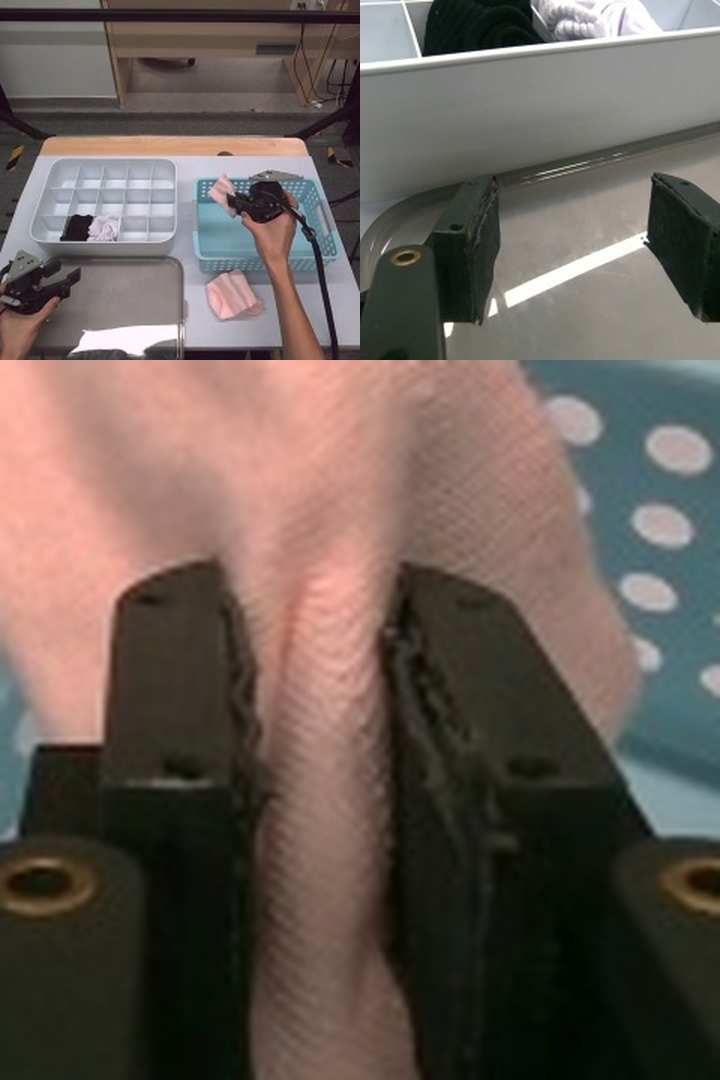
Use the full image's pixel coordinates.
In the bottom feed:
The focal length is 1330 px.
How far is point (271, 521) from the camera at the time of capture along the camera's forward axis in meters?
0.091

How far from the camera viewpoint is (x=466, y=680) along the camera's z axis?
3.27 inches

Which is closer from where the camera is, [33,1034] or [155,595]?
[33,1034]

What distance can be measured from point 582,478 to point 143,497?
0.107 metres

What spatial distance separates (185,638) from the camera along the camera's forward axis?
0.285 feet

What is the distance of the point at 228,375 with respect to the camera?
90 mm

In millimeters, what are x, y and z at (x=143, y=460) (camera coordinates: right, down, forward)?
(-17, -20, 98)

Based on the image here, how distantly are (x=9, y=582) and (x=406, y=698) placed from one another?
0.040 m

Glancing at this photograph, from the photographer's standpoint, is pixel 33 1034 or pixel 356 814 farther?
pixel 356 814

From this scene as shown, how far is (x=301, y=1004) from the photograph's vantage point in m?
0.086

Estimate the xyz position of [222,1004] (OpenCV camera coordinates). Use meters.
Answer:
(-0.008, 0.016, 0.077)

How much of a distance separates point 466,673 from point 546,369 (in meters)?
0.109

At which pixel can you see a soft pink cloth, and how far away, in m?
(290,442), 0.089 m

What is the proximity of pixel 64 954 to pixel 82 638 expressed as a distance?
48mm

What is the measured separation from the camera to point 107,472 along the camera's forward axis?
0.338ft

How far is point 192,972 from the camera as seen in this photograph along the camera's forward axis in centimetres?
7.6

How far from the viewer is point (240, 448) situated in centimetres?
9.2
